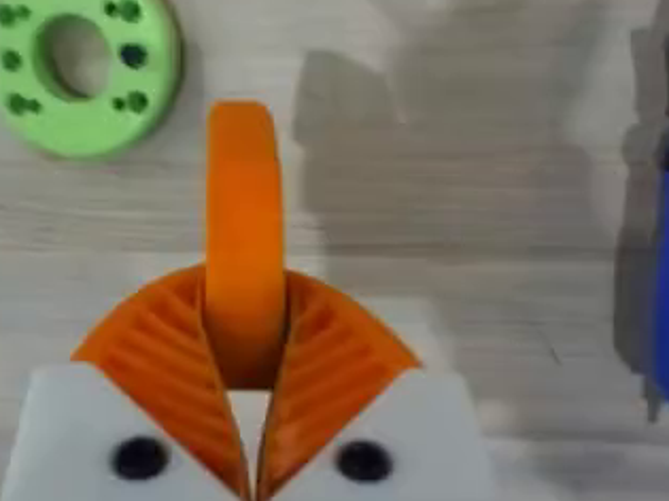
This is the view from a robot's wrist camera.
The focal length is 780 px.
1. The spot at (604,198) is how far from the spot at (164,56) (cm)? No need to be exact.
20 cm
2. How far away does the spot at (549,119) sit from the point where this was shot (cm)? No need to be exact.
34 cm
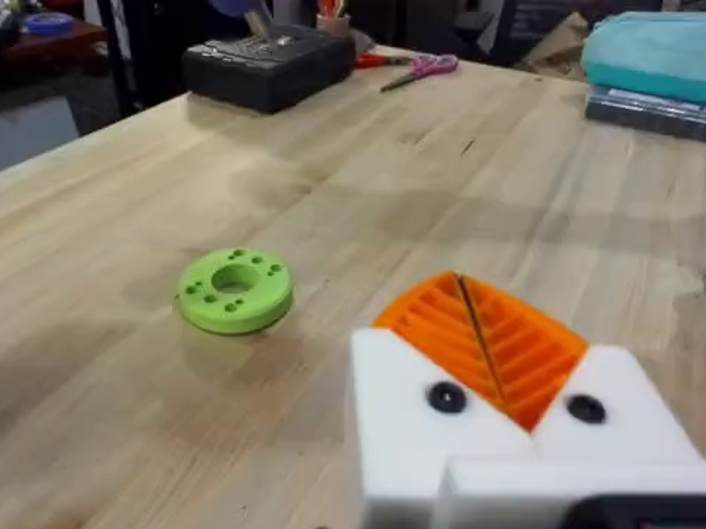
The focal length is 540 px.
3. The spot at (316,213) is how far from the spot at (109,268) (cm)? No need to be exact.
20 cm
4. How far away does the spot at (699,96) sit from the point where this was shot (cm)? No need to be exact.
72 cm
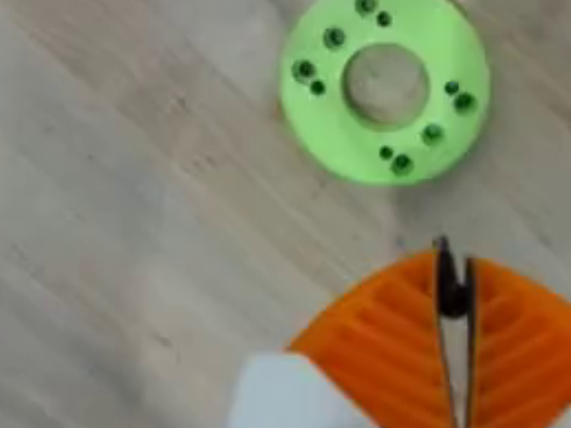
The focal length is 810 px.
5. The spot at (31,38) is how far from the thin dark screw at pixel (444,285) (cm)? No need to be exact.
26 cm
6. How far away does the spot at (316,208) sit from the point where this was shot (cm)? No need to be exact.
38 cm
